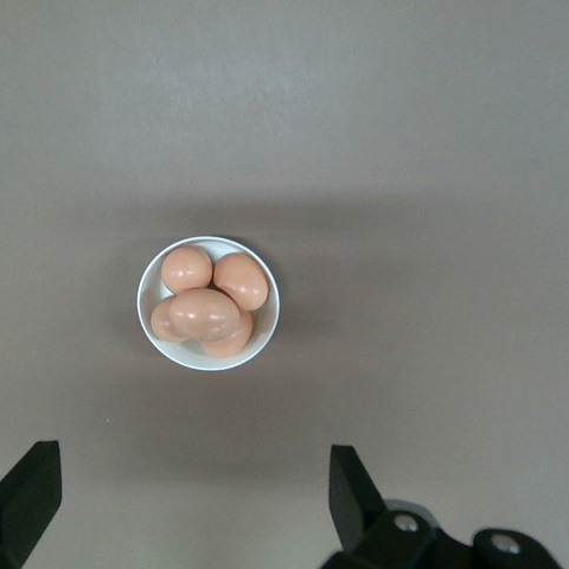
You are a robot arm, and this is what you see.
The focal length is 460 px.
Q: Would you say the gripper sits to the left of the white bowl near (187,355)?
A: no
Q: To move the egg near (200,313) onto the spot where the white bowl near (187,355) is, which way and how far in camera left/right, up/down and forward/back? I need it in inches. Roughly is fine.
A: left by 1 / down by 2 / forward by 2
